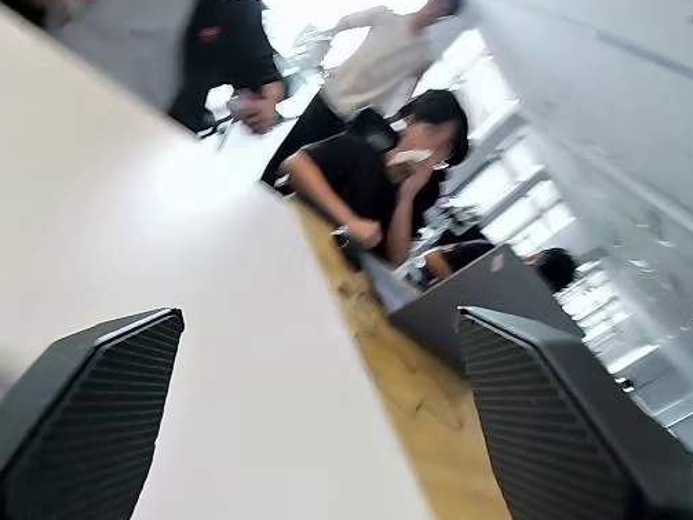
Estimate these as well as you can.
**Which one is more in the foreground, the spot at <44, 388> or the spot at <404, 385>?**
The nearer to the camera, of the spot at <44, 388> and the spot at <404, 385>, is the spot at <44, 388>.

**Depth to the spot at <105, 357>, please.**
From the viewpoint of this photo, the spot at <105, 357> is 68 mm away.

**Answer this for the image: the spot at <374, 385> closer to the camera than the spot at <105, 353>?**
no

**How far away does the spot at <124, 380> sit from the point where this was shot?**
The z-distance from the camera to the spot at <124, 380> is 74 mm.

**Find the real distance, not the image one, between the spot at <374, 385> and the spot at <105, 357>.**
Straight-line distance, the spot at <374, 385> to the spot at <105, 357>: 485 mm.

